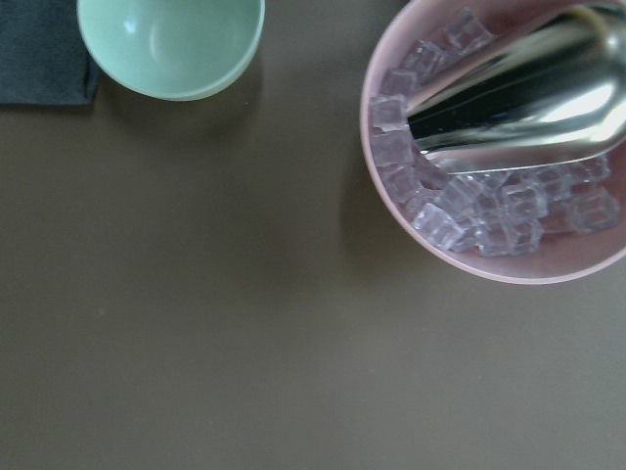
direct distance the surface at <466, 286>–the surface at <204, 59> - 28 cm
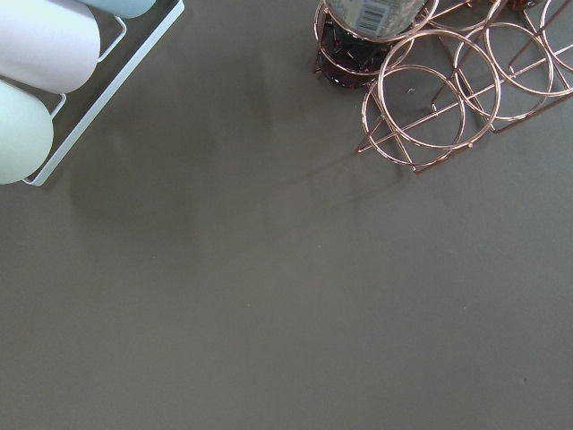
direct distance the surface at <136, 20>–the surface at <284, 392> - 39 cm
